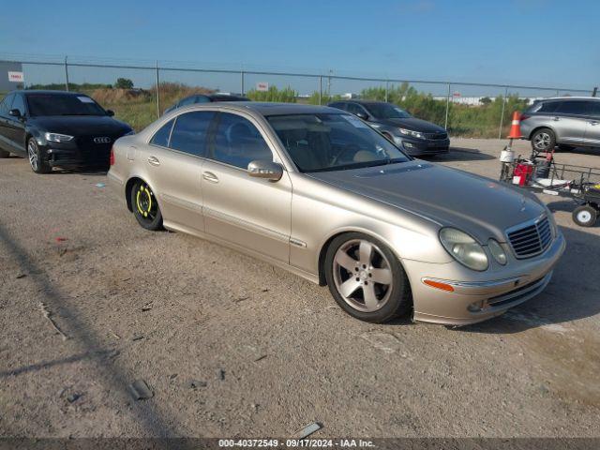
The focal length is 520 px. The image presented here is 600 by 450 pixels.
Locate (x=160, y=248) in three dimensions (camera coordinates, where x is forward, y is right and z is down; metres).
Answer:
(5.35, -1.42, 0.24)

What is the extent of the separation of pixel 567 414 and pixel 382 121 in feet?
35.5

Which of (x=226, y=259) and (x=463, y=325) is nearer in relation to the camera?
(x=463, y=325)

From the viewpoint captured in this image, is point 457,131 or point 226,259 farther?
point 457,131

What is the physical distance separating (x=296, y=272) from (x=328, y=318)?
1.67 feet

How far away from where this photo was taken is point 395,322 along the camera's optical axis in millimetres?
3805

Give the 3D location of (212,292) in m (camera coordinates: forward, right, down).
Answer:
(4.31, -0.72, 0.55)

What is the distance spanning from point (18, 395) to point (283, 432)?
148cm

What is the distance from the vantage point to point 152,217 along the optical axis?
581cm

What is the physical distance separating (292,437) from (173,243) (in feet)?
10.9

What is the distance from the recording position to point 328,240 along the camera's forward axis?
3916 mm

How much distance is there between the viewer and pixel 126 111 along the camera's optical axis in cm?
2448

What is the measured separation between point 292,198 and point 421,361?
1.57m

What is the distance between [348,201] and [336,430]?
168 cm

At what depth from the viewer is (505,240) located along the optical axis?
11.6 ft

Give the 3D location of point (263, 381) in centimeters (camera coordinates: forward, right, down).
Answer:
(305, -21, 91)

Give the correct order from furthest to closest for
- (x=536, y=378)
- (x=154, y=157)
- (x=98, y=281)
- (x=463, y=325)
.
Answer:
(x=154, y=157) → (x=98, y=281) → (x=463, y=325) → (x=536, y=378)

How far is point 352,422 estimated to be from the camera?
271cm

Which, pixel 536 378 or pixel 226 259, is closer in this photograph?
pixel 536 378

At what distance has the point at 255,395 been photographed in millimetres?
2916

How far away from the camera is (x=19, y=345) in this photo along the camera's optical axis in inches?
133

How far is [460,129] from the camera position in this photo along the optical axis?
24406 mm

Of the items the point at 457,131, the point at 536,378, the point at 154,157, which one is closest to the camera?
the point at 536,378
